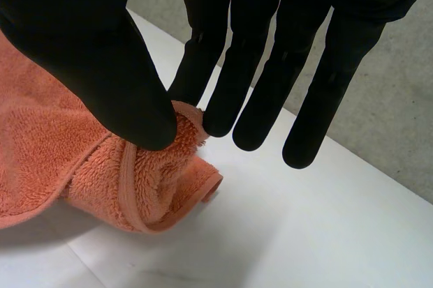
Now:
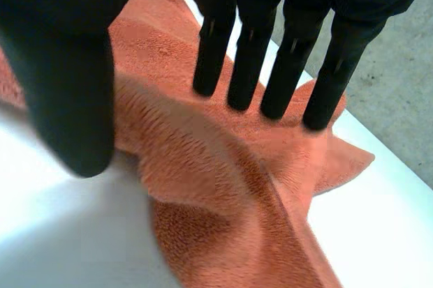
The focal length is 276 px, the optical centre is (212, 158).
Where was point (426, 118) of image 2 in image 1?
[393, 127]
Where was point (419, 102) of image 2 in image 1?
[383, 113]
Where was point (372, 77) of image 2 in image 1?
hidden
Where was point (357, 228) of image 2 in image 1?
[340, 271]
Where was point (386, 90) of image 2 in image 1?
[350, 106]
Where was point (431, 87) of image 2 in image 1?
[391, 97]
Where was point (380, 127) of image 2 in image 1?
[353, 142]
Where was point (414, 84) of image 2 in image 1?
[374, 97]
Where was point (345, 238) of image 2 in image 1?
out of view
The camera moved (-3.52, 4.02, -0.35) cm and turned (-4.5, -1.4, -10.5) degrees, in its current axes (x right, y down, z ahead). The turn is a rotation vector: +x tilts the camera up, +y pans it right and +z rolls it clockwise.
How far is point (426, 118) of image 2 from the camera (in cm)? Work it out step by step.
In image 1: (393, 127)
Lens distortion: small
Corrected for the turn = (393, 127) rotated by (4.5, 1.4, 10.5) degrees = (409, 139)
Parallax in y = 139 - 118 = 21 px
Pixels from centre = 139 - 158 = -19 px
Depth = (focal length × move down - pixels from centre × move ahead) / parallax = (276 × 4.02 - (-19) × (-0.35)) / 21 = (1109.52 - 6.65) / 21 = 1102.87 / 21 = 52.5 cm
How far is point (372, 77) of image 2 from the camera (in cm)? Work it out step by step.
In image 1: hidden, so can't triangulate
Depth by eye ≈ 54.7 cm
